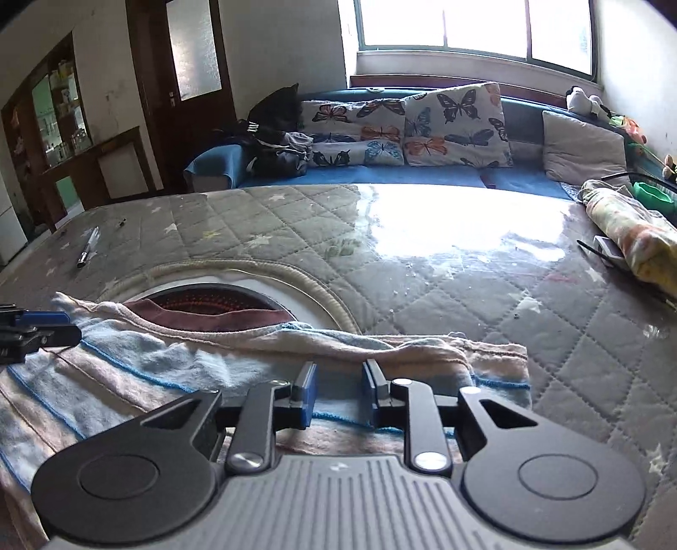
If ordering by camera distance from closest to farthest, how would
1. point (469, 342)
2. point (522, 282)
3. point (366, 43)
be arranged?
point (469, 342)
point (522, 282)
point (366, 43)

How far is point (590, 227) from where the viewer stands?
0.934 ft

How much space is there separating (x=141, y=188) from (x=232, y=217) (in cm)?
279.9

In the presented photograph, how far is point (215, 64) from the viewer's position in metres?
1.905

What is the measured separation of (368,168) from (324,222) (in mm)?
1231

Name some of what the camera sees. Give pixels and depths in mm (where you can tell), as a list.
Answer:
- rolled floral cloth [635,241]
- blue sofa [423,176]: 1323 mm
- green bowl [654,197]

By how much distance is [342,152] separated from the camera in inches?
58.35

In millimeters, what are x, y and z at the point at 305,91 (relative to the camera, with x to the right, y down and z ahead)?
(-205, -1269, 1687)

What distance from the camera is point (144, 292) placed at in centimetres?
27.2

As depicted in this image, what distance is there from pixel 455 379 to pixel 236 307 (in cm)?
17.6

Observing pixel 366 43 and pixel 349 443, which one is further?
pixel 366 43

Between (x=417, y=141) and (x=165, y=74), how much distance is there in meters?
2.230

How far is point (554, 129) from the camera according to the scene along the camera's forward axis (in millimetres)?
1284

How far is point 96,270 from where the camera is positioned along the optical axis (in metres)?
0.318

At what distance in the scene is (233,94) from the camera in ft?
5.809

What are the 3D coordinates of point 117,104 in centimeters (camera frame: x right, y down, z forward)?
(-195.2, -166.4, 187.6)

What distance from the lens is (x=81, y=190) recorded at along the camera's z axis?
2.102m

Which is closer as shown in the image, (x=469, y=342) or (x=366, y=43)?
(x=469, y=342)
